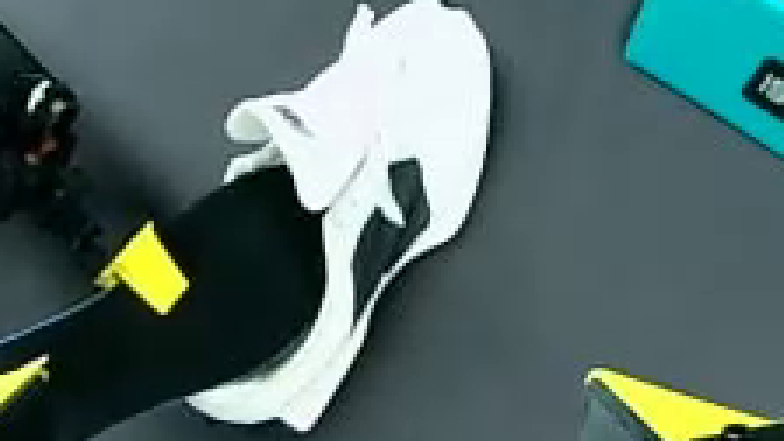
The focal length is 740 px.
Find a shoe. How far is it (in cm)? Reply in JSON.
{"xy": [379, 145], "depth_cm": 39.6}
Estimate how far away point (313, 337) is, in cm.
38.3
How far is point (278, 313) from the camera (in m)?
0.369
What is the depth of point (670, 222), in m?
0.431
